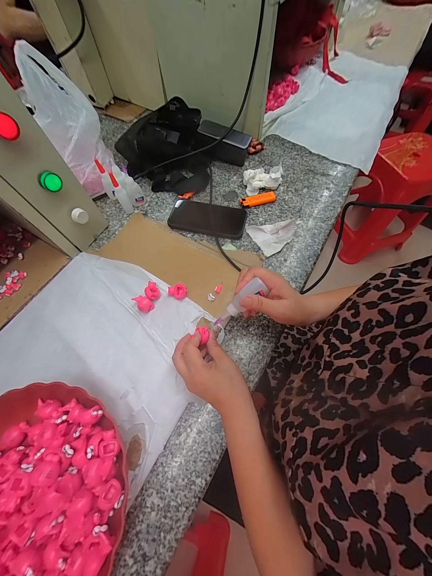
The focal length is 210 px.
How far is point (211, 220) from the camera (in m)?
0.442
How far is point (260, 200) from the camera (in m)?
0.468
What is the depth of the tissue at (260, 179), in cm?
49.3
